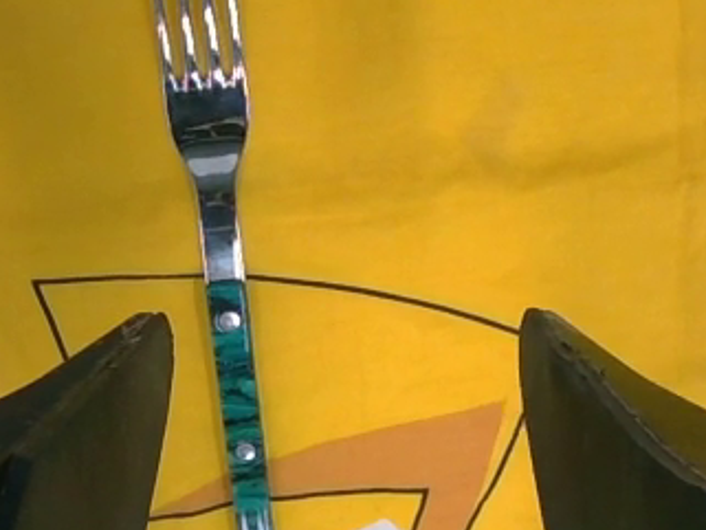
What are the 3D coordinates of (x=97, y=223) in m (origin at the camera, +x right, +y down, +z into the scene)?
(-0.076, -0.012, 0.253)

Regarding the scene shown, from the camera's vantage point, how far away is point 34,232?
250 millimetres

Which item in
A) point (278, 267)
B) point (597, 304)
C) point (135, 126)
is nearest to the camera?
point (135, 126)

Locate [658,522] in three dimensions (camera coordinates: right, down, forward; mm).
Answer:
(30, 25, 85)

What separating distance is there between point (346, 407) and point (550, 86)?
12.2 cm

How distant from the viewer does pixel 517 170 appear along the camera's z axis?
10.62 inches

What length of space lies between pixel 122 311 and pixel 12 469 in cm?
18.4

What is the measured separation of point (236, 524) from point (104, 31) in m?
0.164

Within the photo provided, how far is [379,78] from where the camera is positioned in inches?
9.97

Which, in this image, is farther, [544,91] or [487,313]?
[487,313]

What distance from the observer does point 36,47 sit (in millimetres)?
234

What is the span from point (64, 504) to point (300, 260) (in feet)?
0.571

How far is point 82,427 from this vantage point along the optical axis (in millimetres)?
102

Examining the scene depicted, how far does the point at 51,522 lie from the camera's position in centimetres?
9.2

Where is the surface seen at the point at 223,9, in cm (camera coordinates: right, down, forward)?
(-3.7, -7.2, 23.9)

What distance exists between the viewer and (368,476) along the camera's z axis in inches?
11.68

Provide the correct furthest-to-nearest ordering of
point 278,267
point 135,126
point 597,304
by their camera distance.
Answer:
1. point 597,304
2. point 278,267
3. point 135,126

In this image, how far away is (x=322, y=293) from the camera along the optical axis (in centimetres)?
27.2

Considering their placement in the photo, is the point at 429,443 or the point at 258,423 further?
the point at 429,443

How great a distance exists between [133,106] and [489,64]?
0.106 metres

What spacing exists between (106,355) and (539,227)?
183 mm

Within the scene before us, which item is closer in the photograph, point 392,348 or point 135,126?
point 135,126

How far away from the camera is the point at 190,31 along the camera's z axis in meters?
0.240
